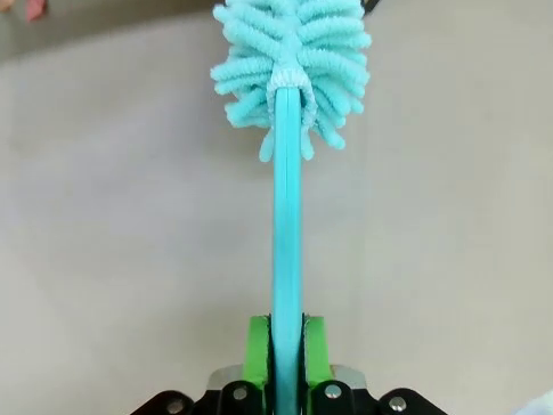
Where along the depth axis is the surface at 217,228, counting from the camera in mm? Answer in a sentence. The camera is separated from the surface at 217,228 by 311 mm.
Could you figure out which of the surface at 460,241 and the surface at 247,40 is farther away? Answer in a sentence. From the camera's viewpoint, the farther of the surface at 460,241 and the surface at 247,40 is the surface at 460,241.
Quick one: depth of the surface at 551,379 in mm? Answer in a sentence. Looking through the camera, the surface at 551,379 is about 349 mm away.
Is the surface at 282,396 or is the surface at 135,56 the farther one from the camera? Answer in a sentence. From the camera's viewpoint, the farther of the surface at 282,396 and the surface at 135,56 is the surface at 135,56.
